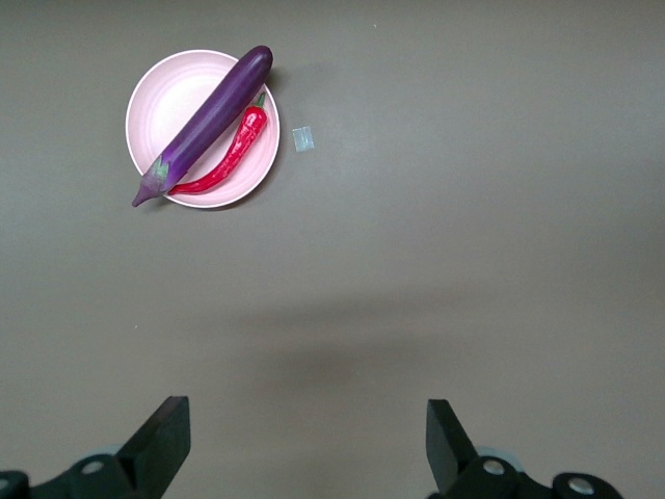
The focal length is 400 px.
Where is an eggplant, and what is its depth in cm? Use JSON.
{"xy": [232, 96], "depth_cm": 48.3}
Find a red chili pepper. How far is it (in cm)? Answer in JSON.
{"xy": [255, 119], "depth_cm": 51.1}
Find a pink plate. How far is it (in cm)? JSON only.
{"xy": [177, 85], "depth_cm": 52.4}
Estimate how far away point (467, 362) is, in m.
0.562
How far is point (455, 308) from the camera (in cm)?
55.5
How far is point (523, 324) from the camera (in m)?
0.556
